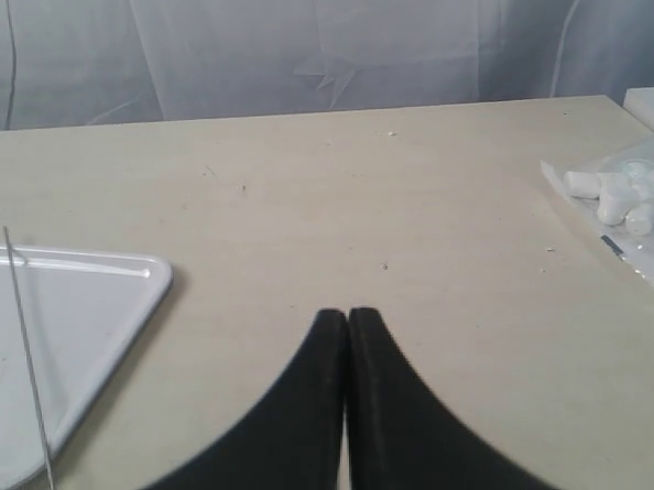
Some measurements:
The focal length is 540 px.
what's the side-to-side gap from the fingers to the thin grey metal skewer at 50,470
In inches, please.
6.1 inches to the left, roughly.
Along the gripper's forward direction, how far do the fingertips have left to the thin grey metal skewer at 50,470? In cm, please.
Still 11.9 centimeters.
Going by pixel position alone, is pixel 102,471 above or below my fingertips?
Pixel 102,471 appears below the fingertips in the photo.
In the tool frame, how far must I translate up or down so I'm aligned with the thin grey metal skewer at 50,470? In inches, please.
Go 6.2 inches down.
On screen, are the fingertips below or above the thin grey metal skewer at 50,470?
In the image, the fingertips are above the thin grey metal skewer at 50,470.
